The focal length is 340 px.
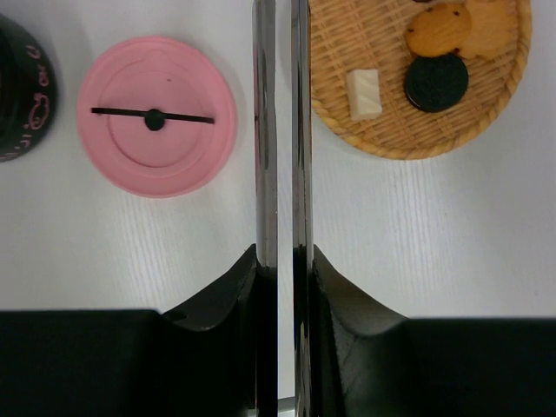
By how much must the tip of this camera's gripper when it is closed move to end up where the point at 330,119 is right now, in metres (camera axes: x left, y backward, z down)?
(-0.035, -0.106, -0.087)

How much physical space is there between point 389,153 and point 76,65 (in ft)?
0.85

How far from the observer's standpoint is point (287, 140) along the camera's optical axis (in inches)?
10.95

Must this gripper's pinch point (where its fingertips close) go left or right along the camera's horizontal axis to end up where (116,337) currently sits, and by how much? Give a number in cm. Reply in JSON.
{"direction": "left", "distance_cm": 1.7}

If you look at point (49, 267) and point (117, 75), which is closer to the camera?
point (117, 75)

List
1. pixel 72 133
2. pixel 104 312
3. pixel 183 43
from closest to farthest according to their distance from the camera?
pixel 104 312
pixel 183 43
pixel 72 133

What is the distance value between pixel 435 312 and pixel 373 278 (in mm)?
65

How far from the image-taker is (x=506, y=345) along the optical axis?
0.103 ft

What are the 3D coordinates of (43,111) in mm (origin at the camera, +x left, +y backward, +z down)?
(181, -255, -74)

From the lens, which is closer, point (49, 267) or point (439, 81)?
point (439, 81)

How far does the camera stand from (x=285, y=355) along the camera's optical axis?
30.7 centimetres

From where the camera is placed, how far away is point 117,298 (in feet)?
0.98

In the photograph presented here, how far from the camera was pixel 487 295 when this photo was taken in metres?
0.30

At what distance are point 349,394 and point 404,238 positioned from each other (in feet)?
0.81

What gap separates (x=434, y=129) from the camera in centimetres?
26.4

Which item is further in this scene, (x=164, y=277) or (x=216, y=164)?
(x=164, y=277)

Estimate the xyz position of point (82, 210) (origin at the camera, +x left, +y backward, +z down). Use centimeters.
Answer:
(17.1, -28.7, 0.1)

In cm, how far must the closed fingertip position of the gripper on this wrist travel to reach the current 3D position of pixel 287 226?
13.9

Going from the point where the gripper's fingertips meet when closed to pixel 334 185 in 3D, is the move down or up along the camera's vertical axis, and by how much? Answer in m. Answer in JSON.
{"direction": "up", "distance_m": 0.039}

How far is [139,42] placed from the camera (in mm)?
251

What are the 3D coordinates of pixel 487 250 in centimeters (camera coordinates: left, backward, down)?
(-18.0, -29.4, 3.6)

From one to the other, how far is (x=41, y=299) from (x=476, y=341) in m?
0.36

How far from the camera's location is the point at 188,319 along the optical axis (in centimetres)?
7.1

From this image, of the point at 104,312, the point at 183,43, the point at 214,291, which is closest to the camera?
the point at 104,312

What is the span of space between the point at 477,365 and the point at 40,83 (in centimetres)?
30.9

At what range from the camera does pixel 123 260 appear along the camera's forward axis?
0.29 m

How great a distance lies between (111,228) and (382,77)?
10.07 inches
